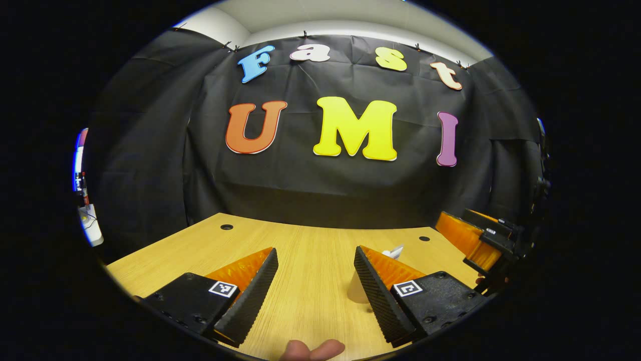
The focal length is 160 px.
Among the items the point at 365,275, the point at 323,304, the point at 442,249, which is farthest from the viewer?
the point at 442,249

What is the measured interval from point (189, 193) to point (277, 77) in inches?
29.72

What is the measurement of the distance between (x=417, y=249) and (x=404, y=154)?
44.9 cm

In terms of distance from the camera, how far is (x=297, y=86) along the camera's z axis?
605mm

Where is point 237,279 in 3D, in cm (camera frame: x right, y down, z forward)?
(-5.6, 7.5, 8.1)

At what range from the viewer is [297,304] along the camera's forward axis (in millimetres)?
246

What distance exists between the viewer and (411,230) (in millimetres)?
658

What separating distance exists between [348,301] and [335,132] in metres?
0.647

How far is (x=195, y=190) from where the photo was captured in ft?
1.929

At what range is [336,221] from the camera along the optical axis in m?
0.687

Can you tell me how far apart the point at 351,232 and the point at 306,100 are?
0.684 metres

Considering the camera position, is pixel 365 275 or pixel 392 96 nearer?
pixel 365 275

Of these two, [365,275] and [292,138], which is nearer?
[365,275]

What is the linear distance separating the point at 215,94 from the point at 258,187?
1.959 ft

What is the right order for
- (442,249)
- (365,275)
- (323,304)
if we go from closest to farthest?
1. (365,275)
2. (323,304)
3. (442,249)

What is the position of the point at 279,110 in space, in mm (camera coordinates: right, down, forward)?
(-172, -367, 617)

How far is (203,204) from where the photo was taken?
0.616 meters

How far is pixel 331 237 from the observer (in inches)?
23.72

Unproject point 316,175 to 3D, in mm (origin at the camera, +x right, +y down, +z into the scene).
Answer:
(-10, -42, 650)

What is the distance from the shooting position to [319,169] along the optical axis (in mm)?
646

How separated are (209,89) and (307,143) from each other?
0.631 metres

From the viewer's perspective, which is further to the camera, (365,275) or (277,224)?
(277,224)

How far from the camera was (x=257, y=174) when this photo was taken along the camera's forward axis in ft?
2.117
